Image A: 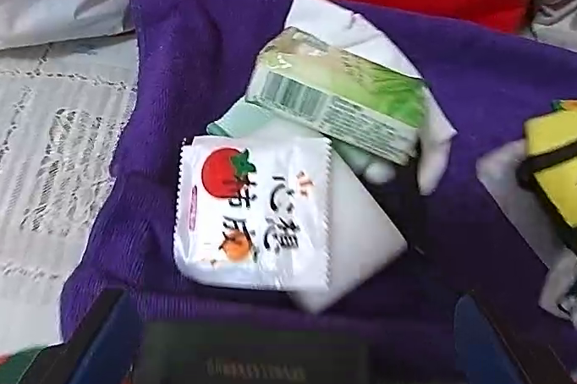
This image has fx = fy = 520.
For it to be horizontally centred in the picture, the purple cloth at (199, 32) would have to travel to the right.
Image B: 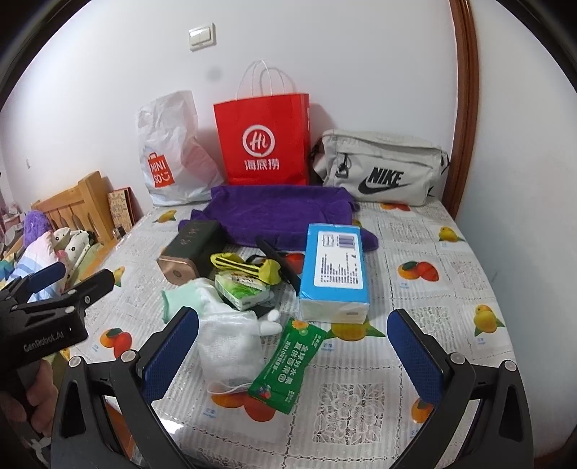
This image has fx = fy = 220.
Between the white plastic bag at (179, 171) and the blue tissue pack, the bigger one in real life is the white plastic bag.
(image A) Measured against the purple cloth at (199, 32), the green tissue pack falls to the right in the image.
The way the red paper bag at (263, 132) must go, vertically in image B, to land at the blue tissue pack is down.
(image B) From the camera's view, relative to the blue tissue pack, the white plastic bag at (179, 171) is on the left.
